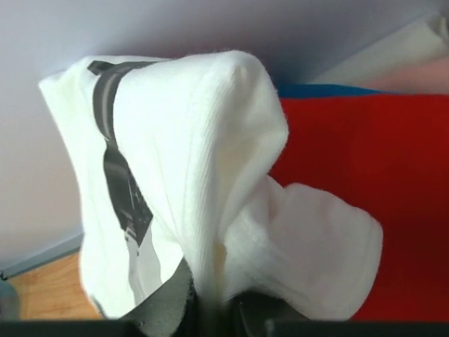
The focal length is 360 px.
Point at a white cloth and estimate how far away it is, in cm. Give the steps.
Location: (423, 40)
Opposite edges: (322, 73), (448, 32)
Size in the image = sqrt((448 - 322)^2 + (73 - 32)^2) = 133 px
Physical size ≈ 7.7 cm
Distance from the camera = focal length * physical size / size in the image = 360 * 7.7 / 133 = 20.8 cm
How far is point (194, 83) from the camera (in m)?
0.096
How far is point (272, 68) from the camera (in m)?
0.240
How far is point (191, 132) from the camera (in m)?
0.094
